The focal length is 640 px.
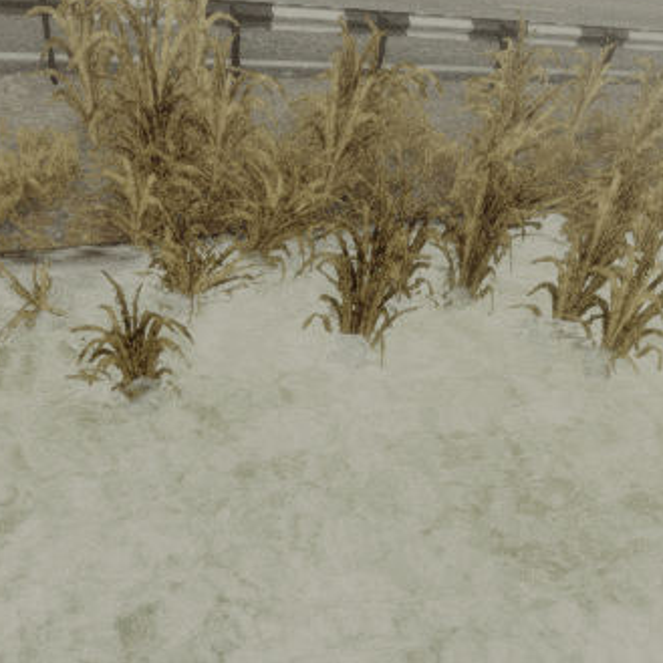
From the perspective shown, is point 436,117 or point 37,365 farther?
point 436,117

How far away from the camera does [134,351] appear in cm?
433

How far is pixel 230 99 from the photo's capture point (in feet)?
17.6

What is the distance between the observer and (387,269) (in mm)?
4530

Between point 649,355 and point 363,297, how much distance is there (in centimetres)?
334

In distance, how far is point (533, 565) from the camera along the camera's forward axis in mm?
4276

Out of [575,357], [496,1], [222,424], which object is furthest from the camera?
[496,1]

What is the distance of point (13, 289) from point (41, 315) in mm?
493

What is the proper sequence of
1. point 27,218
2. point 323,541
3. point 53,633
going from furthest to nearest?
point 27,218 > point 323,541 > point 53,633

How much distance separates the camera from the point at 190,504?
4.38 metres

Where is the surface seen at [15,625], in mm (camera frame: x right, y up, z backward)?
(-1730, -1628, -3658)

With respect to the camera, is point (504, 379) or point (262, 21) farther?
point (262, 21)

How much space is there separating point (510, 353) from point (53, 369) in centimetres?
398

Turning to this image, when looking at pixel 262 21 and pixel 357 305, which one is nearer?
pixel 357 305

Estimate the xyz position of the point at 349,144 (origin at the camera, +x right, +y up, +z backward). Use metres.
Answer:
(0.17, 1.58, -5.50)

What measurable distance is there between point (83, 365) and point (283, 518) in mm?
2114

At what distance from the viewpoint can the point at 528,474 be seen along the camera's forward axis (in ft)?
16.1

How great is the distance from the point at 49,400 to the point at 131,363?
1088 millimetres

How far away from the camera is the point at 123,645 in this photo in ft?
11.9

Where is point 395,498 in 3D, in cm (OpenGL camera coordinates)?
(48, -121, -459)

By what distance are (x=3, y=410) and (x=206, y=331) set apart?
65.5 inches

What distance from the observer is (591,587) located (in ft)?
13.7

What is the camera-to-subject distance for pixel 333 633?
12.4 feet
